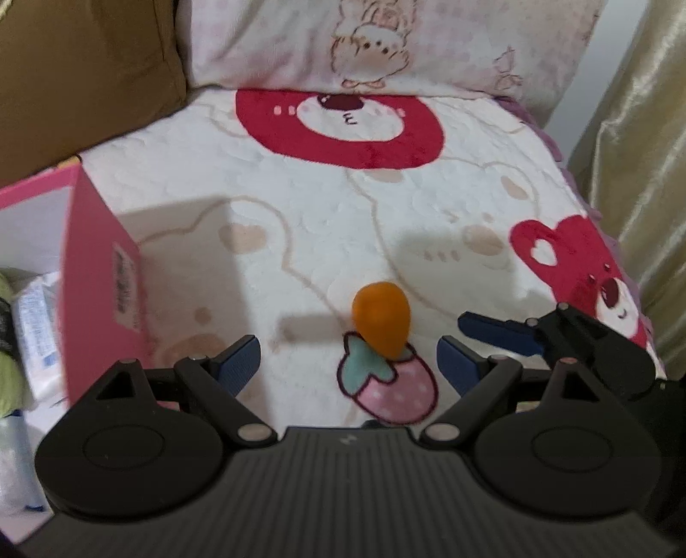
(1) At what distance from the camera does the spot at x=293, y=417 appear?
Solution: 0.197 m
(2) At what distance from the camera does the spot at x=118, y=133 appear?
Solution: 0.239 m
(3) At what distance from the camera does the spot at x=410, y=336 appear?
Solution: 0.237 m
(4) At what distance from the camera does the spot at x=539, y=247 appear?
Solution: 0.302 m
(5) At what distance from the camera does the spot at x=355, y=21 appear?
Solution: 0.257 m
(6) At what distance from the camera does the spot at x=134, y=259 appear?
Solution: 0.190 m
